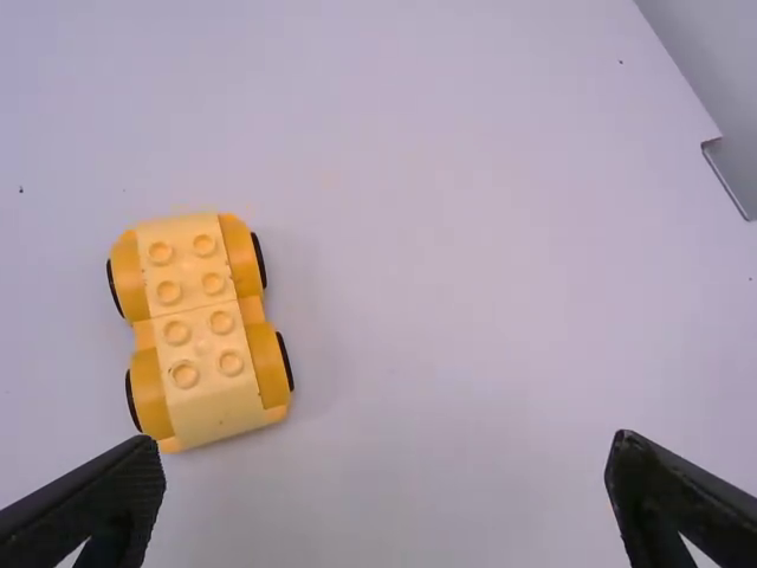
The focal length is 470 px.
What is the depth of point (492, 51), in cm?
31.3
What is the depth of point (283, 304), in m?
0.223
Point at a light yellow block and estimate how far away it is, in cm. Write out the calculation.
Location: (182, 251)
Edge pixels: (143, 271), (226, 253)
Apparent span = sqrt((226 - 143)^2 + (271 - 253)^2) = 85 px
Actual span: about 3.1 cm
Depth = focal length * actual span / apparent span = 470 * 3.1 / 85 = 17.1 cm
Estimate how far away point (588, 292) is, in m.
0.267
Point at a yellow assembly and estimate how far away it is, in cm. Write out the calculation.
Location: (208, 375)
Edge pixels: (167, 219), (222, 437)
Apparent span = sqrt((222 - 167)^2 + (437 - 219)^2) = 225 px
Actual span: about 8.8 cm
Depth = focal length * actual span / apparent span = 470 * 8.8 / 225 = 18.4 cm
